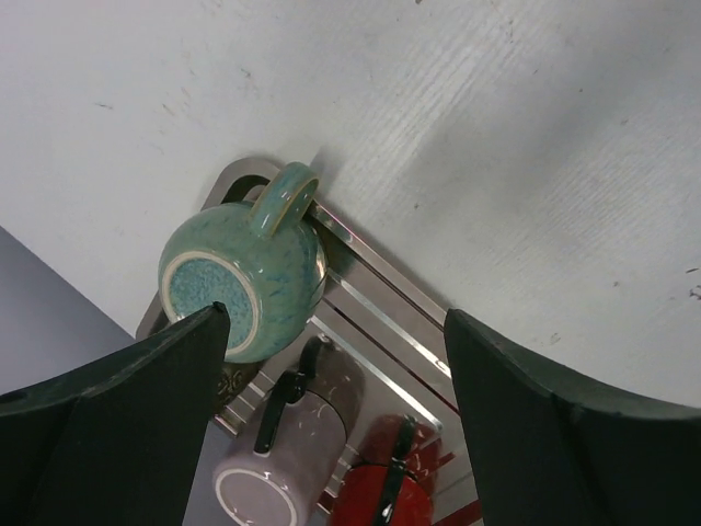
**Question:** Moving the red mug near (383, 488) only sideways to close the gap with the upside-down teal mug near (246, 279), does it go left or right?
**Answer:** left

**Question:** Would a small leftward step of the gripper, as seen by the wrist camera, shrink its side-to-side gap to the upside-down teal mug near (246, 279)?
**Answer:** yes

